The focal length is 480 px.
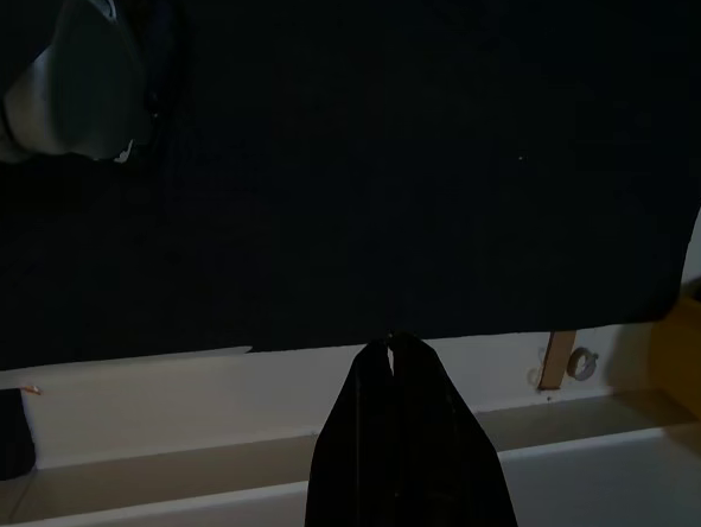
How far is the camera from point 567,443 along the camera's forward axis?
0.752 m

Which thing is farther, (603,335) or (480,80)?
(603,335)

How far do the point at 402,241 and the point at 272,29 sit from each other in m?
0.316

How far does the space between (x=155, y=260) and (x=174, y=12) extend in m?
0.298

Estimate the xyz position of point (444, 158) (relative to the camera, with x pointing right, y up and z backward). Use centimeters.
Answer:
(12.6, 14.2, -63.9)

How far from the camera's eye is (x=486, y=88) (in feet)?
2.028

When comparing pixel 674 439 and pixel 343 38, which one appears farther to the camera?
pixel 674 439

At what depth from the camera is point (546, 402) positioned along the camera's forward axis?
0.825 meters

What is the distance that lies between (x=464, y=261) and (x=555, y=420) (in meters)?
0.336

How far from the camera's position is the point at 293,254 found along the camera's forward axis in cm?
64.6

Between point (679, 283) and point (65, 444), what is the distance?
1.003 meters

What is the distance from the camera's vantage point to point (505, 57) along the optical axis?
61.0 centimetres

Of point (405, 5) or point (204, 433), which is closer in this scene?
point (405, 5)

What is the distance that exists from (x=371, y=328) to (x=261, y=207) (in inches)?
9.53

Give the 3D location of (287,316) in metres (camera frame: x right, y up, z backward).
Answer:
(-0.090, -0.075, -0.675)

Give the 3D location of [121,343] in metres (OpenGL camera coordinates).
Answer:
(-0.316, -0.110, -0.648)

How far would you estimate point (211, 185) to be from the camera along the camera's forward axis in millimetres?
597

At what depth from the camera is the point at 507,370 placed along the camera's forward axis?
78.7cm

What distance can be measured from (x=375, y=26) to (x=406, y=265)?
1.026ft

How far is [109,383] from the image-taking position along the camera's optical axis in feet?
2.189

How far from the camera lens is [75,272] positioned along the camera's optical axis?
605 millimetres
